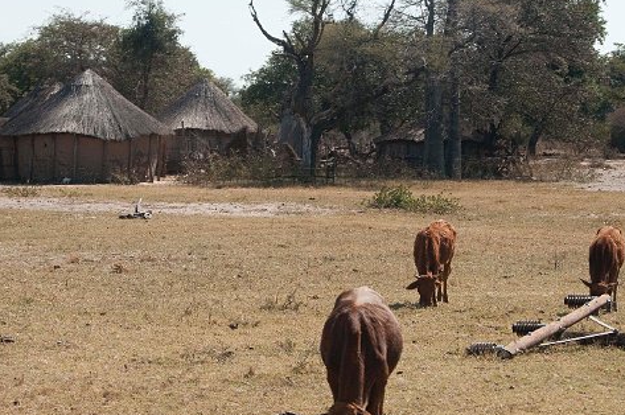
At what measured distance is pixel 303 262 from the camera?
63.1 ft

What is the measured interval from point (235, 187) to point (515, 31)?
1634 cm

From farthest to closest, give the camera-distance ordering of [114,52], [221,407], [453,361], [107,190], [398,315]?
[114,52]
[107,190]
[398,315]
[453,361]
[221,407]

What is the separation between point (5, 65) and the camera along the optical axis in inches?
2695

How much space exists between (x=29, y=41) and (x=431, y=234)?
59.9 metres

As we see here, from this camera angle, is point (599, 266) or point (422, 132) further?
point (422, 132)

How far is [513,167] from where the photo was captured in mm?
51889

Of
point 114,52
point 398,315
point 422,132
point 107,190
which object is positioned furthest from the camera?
point 114,52

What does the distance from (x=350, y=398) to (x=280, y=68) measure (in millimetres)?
58867

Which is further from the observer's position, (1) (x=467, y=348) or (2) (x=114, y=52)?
(2) (x=114, y=52)

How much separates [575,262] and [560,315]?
575 cm

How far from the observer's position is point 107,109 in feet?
147

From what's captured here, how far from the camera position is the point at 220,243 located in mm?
21685

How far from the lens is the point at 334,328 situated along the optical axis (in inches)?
319

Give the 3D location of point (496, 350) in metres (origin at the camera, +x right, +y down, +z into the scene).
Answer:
(1.94, 1.52, 11.54)

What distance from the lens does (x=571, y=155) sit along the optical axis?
198 ft

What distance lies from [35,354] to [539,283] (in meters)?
8.49

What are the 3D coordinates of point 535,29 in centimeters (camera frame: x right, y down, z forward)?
(1047, -834, 5109)

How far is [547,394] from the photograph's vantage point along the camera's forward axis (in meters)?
10.1

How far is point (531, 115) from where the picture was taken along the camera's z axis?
5402 cm

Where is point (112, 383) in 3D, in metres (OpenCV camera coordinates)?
(-1.91, 1.69, 10.35)

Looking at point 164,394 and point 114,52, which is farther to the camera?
point 114,52

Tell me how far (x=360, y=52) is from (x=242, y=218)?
2203 centimetres
